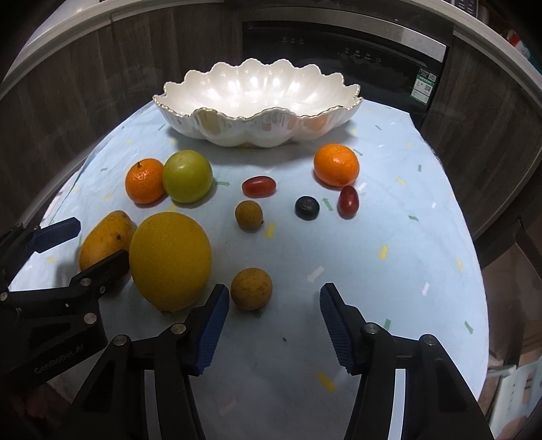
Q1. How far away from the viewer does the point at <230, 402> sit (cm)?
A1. ~8.6 cm

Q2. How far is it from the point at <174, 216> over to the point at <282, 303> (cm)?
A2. ~8.8 cm

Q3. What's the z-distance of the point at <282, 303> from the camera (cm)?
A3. ~12.9 cm

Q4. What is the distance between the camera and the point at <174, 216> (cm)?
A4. ~11.7 cm

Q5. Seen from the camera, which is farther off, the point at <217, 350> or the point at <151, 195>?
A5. the point at <151, 195>

